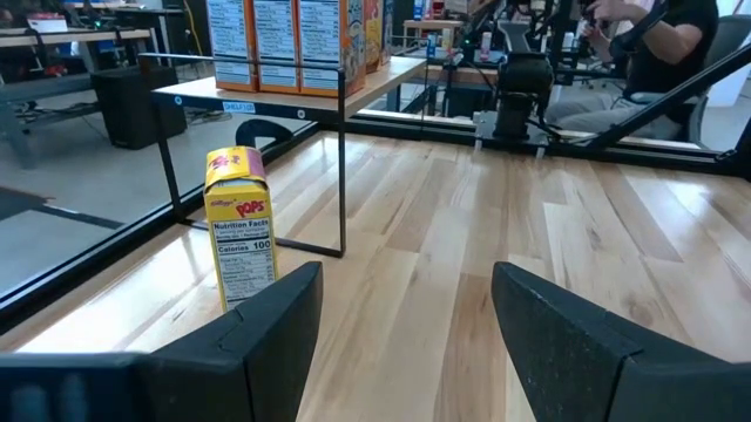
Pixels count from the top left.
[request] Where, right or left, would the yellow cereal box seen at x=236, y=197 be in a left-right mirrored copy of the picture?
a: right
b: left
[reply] a: right
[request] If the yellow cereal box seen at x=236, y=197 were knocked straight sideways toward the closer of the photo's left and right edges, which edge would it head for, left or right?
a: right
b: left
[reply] b: left
